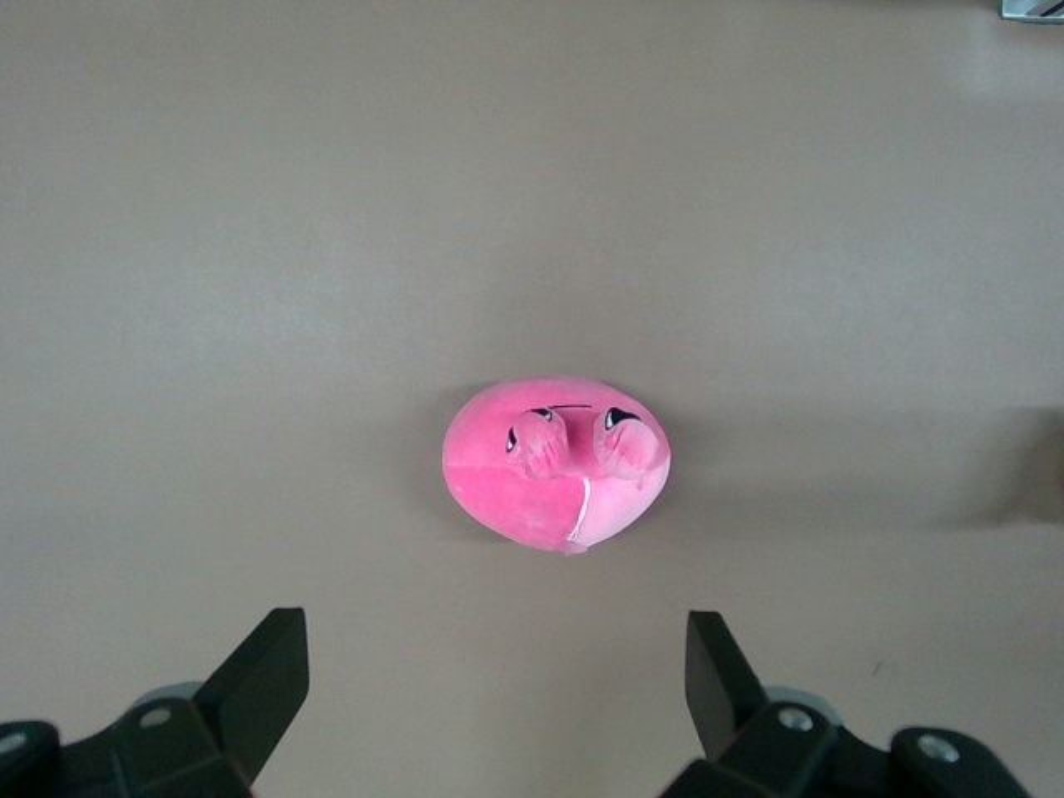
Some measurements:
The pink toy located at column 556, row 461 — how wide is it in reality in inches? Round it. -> roughly 7 inches
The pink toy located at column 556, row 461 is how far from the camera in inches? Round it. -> roughly 18 inches
